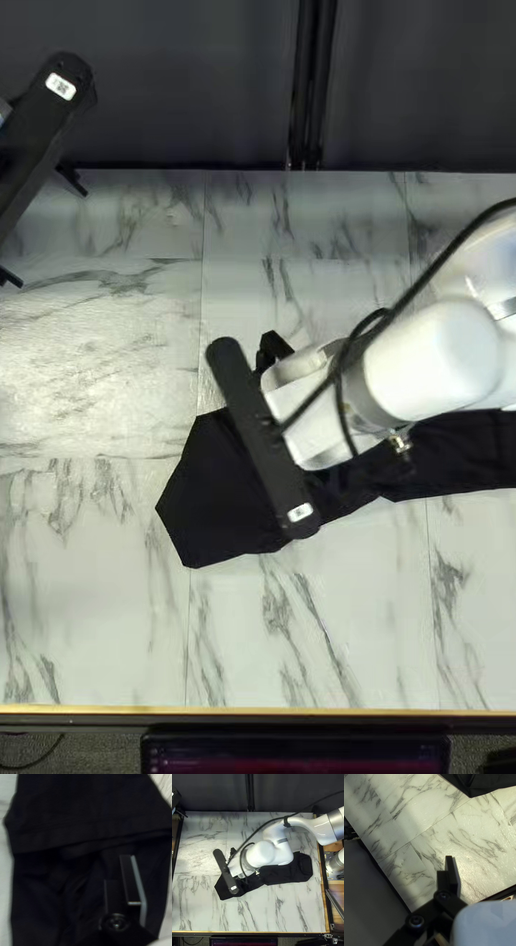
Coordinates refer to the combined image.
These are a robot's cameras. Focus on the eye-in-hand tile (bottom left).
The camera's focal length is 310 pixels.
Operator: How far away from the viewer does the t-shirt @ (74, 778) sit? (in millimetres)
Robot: 322 mm
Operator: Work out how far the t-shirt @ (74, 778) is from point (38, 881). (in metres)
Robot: 0.119 m
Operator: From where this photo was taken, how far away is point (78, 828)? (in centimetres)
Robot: 31.4 cm
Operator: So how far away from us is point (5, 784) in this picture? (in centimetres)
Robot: 33.5 cm
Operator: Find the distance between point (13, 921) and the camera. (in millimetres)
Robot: 347 mm
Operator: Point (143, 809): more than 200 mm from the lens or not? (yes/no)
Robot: yes
